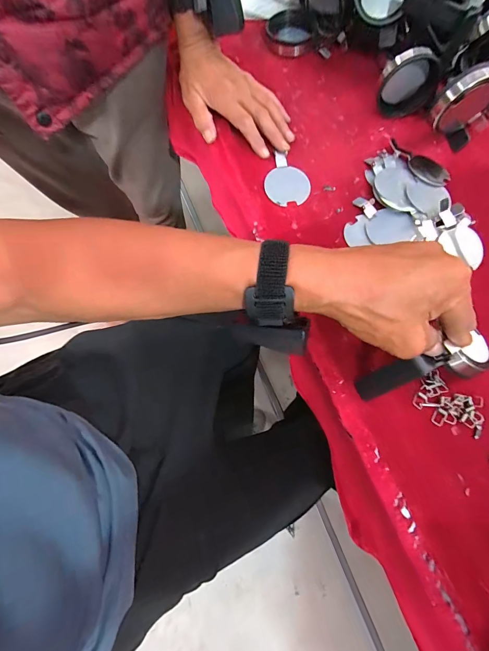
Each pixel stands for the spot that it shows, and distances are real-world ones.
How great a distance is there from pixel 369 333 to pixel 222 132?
0.314 meters

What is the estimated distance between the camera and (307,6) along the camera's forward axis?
427 millimetres

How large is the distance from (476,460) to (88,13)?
558mm

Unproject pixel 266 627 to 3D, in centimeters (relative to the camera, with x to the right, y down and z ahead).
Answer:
(5.4, 75.1, 76.7)

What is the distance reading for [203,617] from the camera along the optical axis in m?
0.781

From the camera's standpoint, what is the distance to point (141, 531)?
378mm

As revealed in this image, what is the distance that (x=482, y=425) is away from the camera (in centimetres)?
30.0

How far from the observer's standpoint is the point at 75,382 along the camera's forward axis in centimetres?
40.0

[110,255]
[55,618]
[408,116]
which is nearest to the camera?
[110,255]

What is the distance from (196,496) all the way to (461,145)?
57.0 centimetres

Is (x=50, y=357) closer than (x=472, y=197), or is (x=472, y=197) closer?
(x=472, y=197)

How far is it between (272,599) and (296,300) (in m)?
0.907

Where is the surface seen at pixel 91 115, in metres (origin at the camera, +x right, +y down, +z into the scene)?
(-0.222, -0.304, 0.448)

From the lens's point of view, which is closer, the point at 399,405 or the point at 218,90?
the point at 399,405

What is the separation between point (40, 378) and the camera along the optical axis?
39.6 cm

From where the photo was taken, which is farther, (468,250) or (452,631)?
(468,250)

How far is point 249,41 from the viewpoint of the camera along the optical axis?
0.433 m

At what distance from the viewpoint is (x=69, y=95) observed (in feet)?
1.072

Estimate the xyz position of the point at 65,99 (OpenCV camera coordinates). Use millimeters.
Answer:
(-191, -241, 329)

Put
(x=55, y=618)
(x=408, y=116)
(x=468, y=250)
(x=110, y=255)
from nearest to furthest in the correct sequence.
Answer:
(x=110, y=255) < (x=55, y=618) < (x=468, y=250) < (x=408, y=116)

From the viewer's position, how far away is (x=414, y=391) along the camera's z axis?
1.004 feet

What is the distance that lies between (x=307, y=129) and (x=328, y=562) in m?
0.952

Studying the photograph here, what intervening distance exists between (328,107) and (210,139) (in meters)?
0.167
